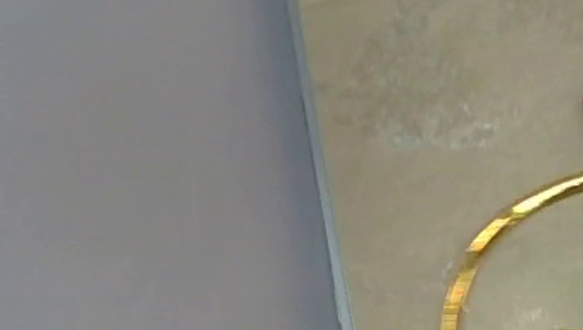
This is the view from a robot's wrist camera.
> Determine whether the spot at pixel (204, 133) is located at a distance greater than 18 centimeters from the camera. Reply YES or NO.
YES
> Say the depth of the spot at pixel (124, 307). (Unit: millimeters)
349
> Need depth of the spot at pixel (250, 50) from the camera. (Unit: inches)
20.6
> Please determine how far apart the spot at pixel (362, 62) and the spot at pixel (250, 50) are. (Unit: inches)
3.2
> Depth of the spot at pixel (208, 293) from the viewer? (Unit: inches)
16.2
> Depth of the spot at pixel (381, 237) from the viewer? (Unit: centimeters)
50.0
